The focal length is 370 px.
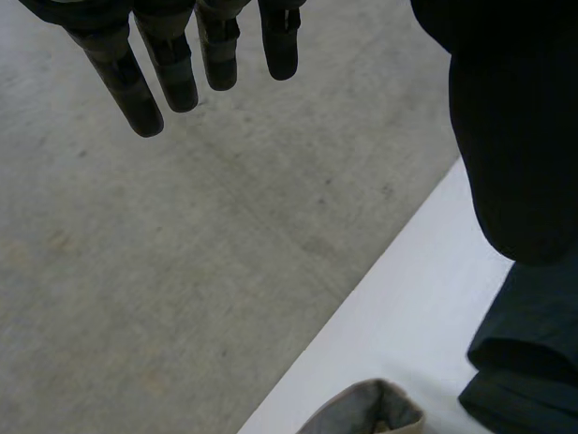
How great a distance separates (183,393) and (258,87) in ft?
1.770

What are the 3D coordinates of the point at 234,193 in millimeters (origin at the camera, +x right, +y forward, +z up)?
(-95, 643, 41)

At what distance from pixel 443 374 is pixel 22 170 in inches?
25.02

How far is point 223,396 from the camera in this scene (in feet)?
1.934

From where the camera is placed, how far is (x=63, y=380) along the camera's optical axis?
539mm

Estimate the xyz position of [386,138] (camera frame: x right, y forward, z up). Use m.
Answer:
(0.195, 0.735, 0.158)

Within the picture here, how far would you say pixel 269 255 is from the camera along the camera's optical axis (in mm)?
642

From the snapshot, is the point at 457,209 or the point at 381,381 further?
the point at 457,209

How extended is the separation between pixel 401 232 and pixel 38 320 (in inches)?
24.33

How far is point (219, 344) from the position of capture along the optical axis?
600 millimetres

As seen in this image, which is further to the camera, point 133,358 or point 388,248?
point 388,248

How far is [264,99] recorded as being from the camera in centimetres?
68.2

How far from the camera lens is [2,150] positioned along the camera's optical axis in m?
0.563

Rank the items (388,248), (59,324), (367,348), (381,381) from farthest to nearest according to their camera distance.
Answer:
1. (388,248)
2. (59,324)
3. (367,348)
4. (381,381)

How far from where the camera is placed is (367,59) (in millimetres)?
751

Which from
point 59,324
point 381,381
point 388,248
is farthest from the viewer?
point 388,248

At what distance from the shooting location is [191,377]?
0.582 metres

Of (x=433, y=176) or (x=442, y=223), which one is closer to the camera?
(x=442, y=223)

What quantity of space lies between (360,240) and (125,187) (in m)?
0.419

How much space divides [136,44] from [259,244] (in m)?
0.407

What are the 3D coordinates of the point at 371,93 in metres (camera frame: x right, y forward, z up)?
(0.167, 0.742, 0.250)

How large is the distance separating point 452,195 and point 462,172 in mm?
75

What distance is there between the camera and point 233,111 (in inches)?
26.14
